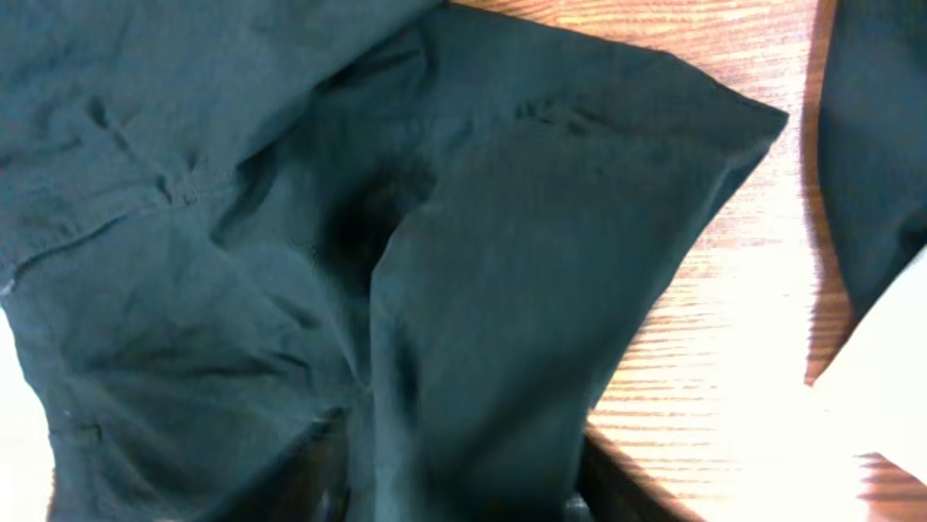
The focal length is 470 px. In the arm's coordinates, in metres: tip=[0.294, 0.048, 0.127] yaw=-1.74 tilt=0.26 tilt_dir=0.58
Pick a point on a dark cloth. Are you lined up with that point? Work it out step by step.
Dark cloth: pixel (874, 100)
Going straight down, the gripper lands at: (512, 265)
Offset right in the image: about 0.134 m
Offset up in the image: about 0.074 m
Image right, in the arm's axes = (cos(yaw), sin(yaw)) = (cos(-1.74), sin(-1.74)) = (-0.168, -0.986)
Image up, in the arm's axes = (-sin(yaw), cos(yaw)) = (0.986, -0.168)
Move = offset right * image right + offset up * image up = 0.134 * (-0.168, -0.986) + 0.074 * (0.986, -0.168) = (0.050, -0.145) m
Goal = tip + move = (0.294, 0.048) + (0.050, -0.145) = (0.344, -0.097) m
Distance to move = sqrt(0.050^2 + (-0.145)^2) = 0.153 m
Lined up (within 0.02 m)? 0.153 >= 0.02, so no
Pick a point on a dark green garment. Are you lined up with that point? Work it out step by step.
Dark green garment: pixel (339, 219)
Going straight down, the gripper lands at: (512, 265)
Offset right in the image: about -0.087 m
Offset up in the image: about 0.021 m
Image right, in the arm's axes = (cos(yaw), sin(yaw)) = (cos(-1.74), sin(-1.74)) = (-0.168, -0.986)
Image up, in the arm's axes = (-sin(yaw), cos(yaw)) = (0.986, -0.168)
Move = offset right * image right + offset up * image up = -0.087 * (-0.168, -0.986) + 0.021 * (0.986, -0.168) = (0.035, 0.082) m
Goal = tip + move = (0.294, 0.048) + (0.035, 0.082) = (0.329, 0.130) m
Distance to move = sqrt(0.035^2 + 0.082^2) = 0.089 m
Lined up (within 0.02 m)? 0.089 >= 0.02, so no
